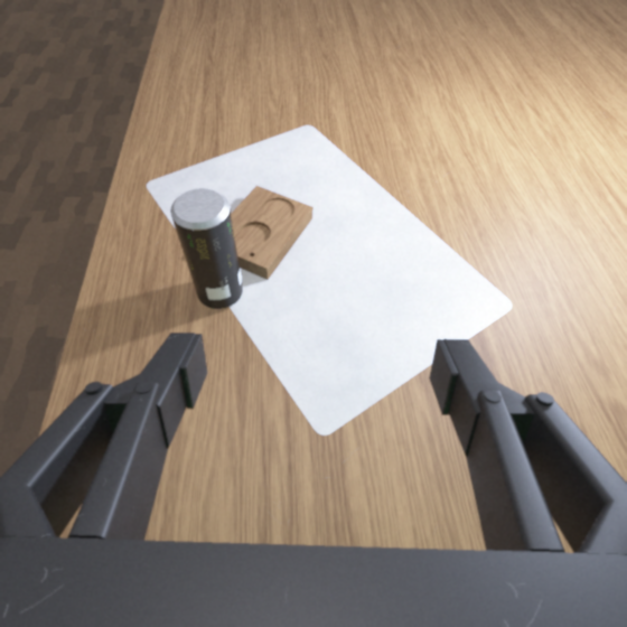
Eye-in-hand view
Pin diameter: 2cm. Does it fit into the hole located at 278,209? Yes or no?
yes
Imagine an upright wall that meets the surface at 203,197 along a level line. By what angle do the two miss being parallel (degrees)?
90
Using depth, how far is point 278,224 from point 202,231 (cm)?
17
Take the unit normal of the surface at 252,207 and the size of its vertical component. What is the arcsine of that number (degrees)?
90
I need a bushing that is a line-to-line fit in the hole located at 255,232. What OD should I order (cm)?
4
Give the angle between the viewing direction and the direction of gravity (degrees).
34
